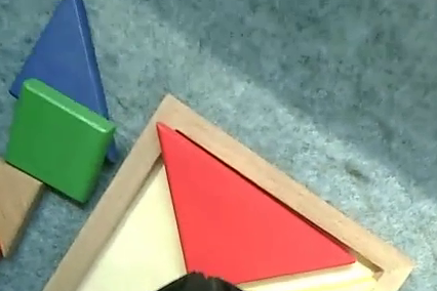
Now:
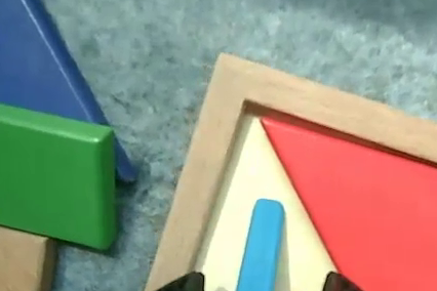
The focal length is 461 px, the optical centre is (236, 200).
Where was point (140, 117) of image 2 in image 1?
[132, 119]
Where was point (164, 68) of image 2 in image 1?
[159, 92]
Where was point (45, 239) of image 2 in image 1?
[40, 183]
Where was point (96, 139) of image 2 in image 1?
[104, 130]
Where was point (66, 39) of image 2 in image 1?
[96, 48]
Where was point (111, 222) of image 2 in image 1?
[92, 185]
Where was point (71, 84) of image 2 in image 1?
[93, 84]
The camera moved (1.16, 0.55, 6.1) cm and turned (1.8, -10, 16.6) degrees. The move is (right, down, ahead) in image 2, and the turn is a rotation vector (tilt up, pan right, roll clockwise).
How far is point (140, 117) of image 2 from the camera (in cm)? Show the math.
Same point in image 1: (132, 119)
Lens distortion: small
Without the rotation = (132, 119) rotated by (-1.8, 10, -16.6) degrees = (197, 156)
Shift in x = 197 − 140 = 57 px
Pixels from centre = 197 − 236 = -39 px
Depth = (focal length × move right − pixels from centre × move ahead) / shift = (461 × 1.16 − (-39) × 6.1) / 57 = (534.76 − (-237.9)) / 57 = 772.66 / 57 = 13.6 cm
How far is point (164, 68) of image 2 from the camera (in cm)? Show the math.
Same point in image 1: (159, 92)
Lens distortion: small
Without the rotation = (159, 92) rotated by (-1.8, 10, -16.6) degrees = (215, 123)
Shift in y = 123 − 68 = 55 px
Pixels from centre = 123 − 200 = -77 px
Depth = (focal length × move down − pixels from centre × move ahead) / shift = (461 × 0.55 − (-77) × 6.1) / 55 = (253.55 − (-469.7)) / 55 = 723.25 / 55 = 13.2 cm
